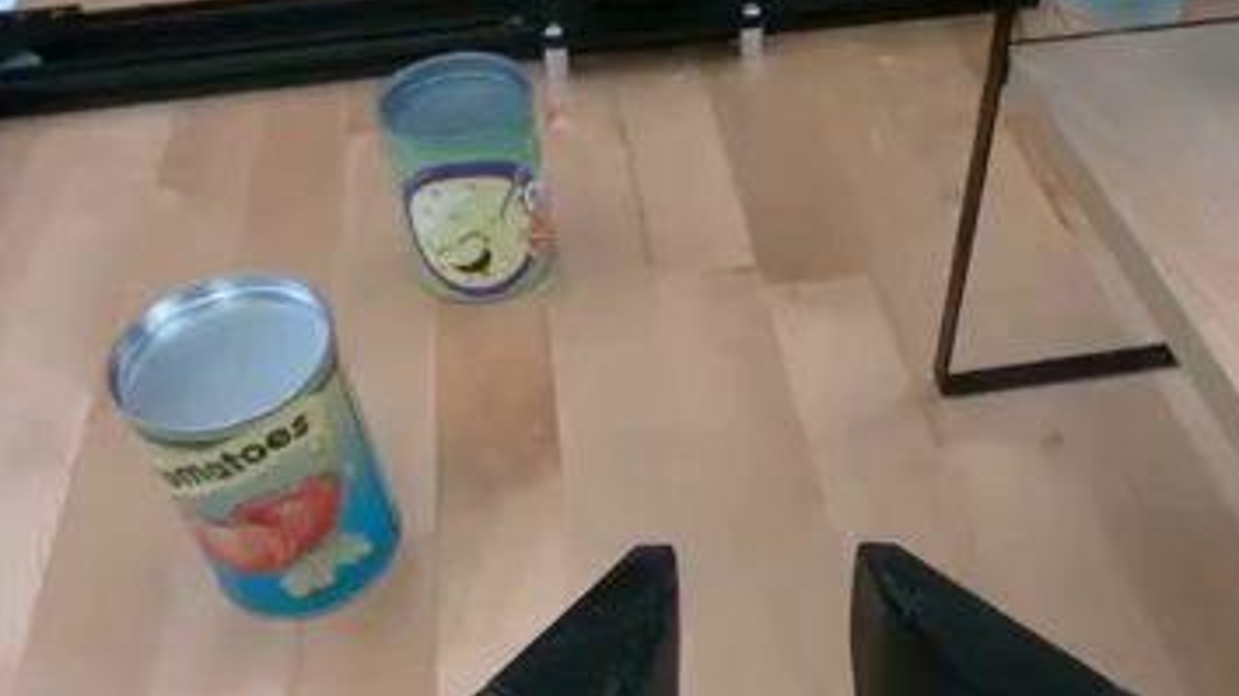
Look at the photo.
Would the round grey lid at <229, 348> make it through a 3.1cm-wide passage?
No.
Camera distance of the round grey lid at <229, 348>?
That's 34.0cm.
